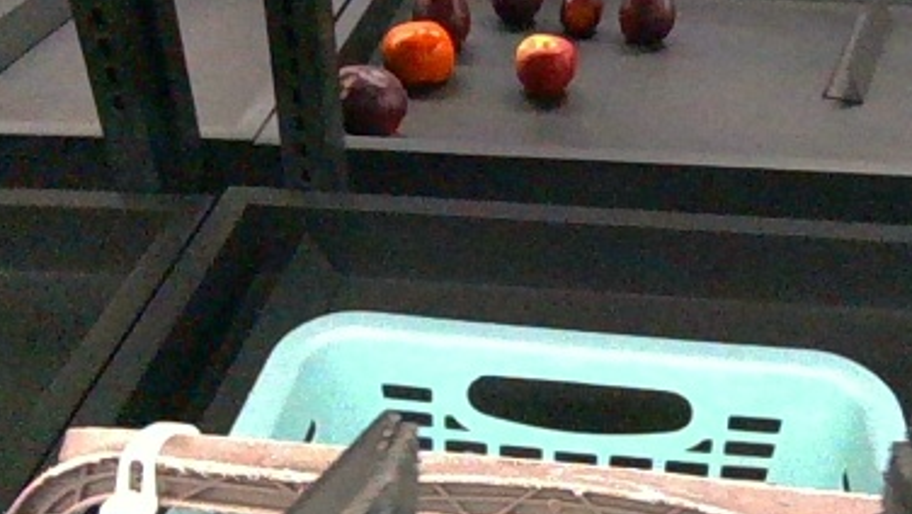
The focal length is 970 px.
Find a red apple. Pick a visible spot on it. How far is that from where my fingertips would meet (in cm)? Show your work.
Where the fingertips would meet: at (646, 439), depth ~ 10.2 cm
Red apple: at (544, 56), depth ~ 119.5 cm
Ahead = object depth - fingertip depth = 119.5 - 10.2 = 109.3 cm
Right of the fingertips ~ -2.9 cm
Down from the fingertips ~ -24.2 cm
Total distance = sqrt(ahead**2 + right**2 + down**2) = sqrt(109.3**2 + (-2.9)**2 + (-24.2)**2) = 112.0 cm
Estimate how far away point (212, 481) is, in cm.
24.1
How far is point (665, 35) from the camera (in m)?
1.386
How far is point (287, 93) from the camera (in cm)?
79.8
